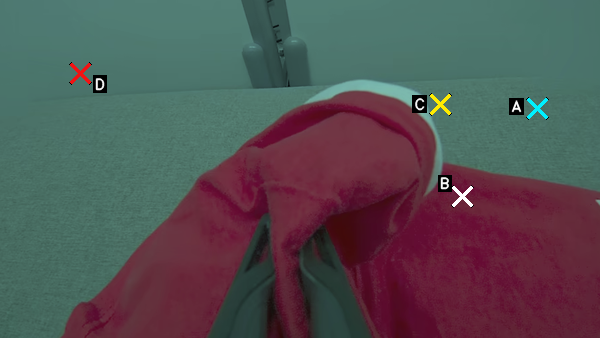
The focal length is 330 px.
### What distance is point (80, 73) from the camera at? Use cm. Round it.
Estimated at 64 cm.

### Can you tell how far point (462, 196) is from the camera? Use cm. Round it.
19 cm or so.

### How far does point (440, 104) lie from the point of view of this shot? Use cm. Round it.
Point (440, 104) sits about 28 cm away.

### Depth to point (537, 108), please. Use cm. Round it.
That's 26 cm.

